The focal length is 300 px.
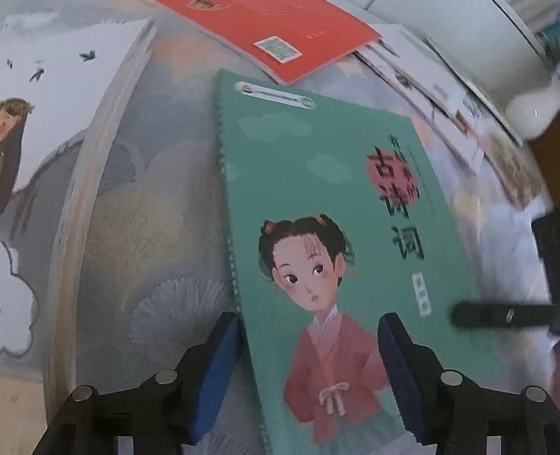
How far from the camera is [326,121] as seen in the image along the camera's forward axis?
190 mm

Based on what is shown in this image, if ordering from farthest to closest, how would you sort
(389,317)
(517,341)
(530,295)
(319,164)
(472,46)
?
(472,46) > (530,295) > (517,341) > (319,164) > (389,317)

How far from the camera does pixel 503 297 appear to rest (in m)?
0.215

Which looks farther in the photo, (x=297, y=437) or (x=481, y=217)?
(x=481, y=217)

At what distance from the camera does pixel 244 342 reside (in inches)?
4.57

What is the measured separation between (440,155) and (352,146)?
11.9 cm

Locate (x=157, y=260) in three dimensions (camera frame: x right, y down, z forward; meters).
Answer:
(-0.052, 0.013, 0.120)

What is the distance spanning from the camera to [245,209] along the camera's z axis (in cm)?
14.0

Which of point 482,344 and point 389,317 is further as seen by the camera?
point 482,344

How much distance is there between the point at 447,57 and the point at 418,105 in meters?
0.269

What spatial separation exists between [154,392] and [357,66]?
29.4 centimetres

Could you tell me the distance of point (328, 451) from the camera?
10.8 centimetres

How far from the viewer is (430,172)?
0.222 metres

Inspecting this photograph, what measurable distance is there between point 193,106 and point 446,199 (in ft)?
0.671

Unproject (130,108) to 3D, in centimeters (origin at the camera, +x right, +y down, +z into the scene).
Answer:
(-8.2, -6.4, 14.0)

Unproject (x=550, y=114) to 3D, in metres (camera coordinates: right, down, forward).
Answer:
(0.525, -0.236, 0.384)

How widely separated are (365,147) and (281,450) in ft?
0.609

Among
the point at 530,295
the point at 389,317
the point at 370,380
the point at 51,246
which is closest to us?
the point at 51,246

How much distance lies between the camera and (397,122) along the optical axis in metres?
0.232

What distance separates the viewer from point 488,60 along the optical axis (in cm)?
42.9

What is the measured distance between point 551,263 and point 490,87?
1.725ft

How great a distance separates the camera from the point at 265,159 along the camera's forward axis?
157 millimetres
